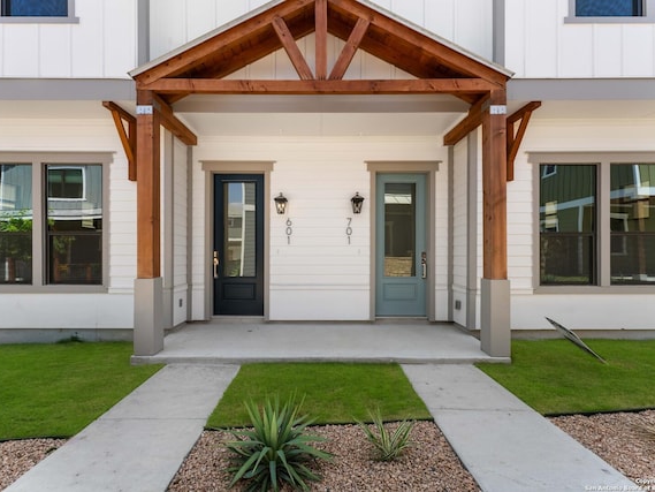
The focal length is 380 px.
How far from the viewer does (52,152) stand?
540 cm

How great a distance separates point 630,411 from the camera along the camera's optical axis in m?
3.23

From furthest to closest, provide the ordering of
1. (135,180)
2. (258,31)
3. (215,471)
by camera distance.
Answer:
(135,180)
(258,31)
(215,471)

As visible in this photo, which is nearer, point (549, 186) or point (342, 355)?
point (342, 355)

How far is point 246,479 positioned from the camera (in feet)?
7.23

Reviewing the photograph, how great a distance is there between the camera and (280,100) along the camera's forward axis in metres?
4.71

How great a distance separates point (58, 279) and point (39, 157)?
1779 millimetres

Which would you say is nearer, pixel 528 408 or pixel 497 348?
pixel 528 408

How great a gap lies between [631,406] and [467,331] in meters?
2.35

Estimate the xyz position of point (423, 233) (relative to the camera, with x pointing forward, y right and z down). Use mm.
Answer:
(6425, 1582, -210)

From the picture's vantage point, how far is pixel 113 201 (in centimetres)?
542

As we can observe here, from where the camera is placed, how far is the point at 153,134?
4260mm

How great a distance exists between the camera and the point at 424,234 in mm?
6418

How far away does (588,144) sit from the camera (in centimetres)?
568

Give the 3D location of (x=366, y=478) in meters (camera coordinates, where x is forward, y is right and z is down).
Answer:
(2.24, 0.23, 1.36)

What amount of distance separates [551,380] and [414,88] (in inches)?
132

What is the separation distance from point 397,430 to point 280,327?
3.55 meters

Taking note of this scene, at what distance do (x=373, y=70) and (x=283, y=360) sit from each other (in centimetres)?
368

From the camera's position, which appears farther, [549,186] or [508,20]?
[549,186]

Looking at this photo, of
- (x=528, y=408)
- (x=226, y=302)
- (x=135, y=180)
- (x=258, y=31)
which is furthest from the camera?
(x=226, y=302)

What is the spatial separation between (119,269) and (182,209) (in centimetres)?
128

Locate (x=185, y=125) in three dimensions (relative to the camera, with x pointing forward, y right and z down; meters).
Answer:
(5.60, -2.09, -1.78)

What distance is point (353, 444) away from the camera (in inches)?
103
